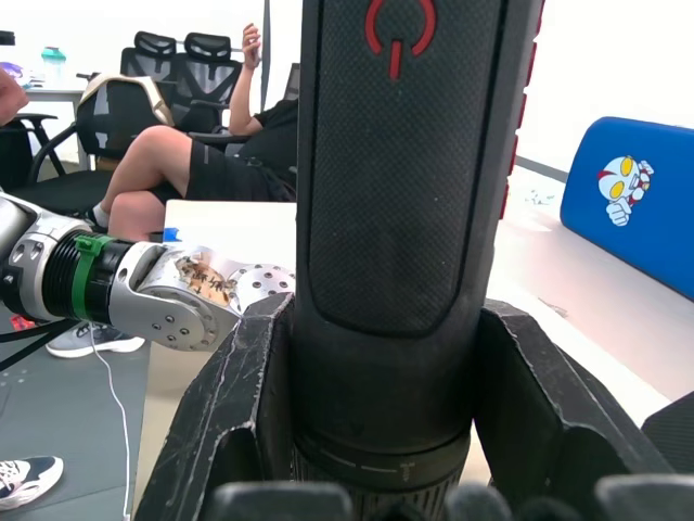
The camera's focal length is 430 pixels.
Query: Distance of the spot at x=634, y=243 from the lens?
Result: about 58.3 centimeters
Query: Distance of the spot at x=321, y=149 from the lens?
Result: about 6.2 centimeters
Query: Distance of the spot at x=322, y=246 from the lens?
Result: about 6.6 centimeters
